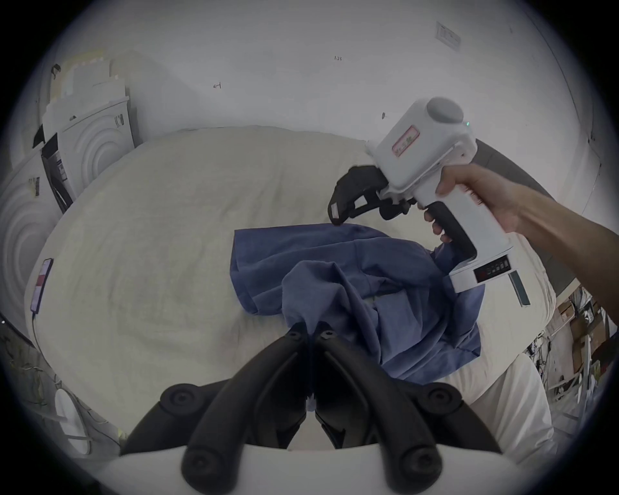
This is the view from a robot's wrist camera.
What distance separates the spot at pixel <226, 166> from the camera? (in metres)
Answer: 0.434
Need to know if the spot at pixel <458, 279> is further from the camera than the spot at pixel <152, 207>.
Answer: No
Please tell me the depth of the spot at pixel <265, 122> as seen from the camera. (in metres)
Answer: 0.870
is the spot at pixel <207, 362> nearer to camera compared to the spot at pixel <183, 263>
Answer: Yes
How far apart are the spot at pixel <183, 263> and the spot at pixel <265, 122> in real space, point to point? (in metres)
Answer: 0.977
Quick check: how far is the spot at pixel <458, 279> from the spot at pixel <226, 166>? (in metres)
Answer: 0.539
How far from the camera would you say the spot at pixel <161, 349> is? (in metres)
Answer: 0.148
